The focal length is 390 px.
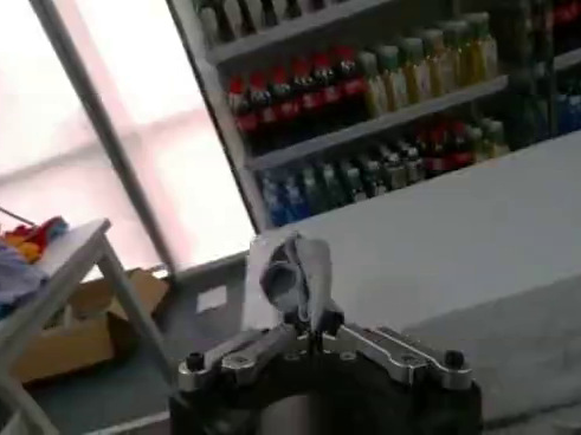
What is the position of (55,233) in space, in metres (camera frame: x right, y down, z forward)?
(-0.605, 0.041, 0.993)

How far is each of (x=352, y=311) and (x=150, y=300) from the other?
1746mm

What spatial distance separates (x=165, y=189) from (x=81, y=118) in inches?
19.90

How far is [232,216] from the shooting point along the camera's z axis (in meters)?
2.070

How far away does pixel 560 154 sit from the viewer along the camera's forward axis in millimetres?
519

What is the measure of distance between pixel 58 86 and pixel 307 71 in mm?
1249

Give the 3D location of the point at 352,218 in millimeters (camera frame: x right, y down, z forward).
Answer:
(86, 1, 548)

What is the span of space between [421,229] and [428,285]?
10.8 centimetres

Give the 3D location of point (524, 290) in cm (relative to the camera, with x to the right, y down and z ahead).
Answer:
(19.6, 6.1, 32.5)

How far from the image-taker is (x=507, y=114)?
52.29 inches

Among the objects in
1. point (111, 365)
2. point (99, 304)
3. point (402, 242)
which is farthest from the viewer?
point (99, 304)

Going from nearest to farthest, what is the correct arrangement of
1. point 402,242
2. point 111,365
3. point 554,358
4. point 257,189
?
point 554,358, point 402,242, point 257,189, point 111,365

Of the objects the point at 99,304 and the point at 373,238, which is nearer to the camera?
the point at 373,238

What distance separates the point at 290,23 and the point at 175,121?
0.892 meters

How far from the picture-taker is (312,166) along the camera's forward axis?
1.488m

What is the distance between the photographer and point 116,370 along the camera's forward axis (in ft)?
5.646

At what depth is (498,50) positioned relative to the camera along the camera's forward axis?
125.1cm

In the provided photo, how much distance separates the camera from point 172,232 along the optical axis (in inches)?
82.11

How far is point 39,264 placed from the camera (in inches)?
32.60

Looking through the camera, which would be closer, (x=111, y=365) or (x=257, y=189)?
(x=257, y=189)

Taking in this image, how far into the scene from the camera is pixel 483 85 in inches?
49.06

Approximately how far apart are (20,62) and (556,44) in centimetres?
212.4

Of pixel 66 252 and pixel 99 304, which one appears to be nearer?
pixel 66 252
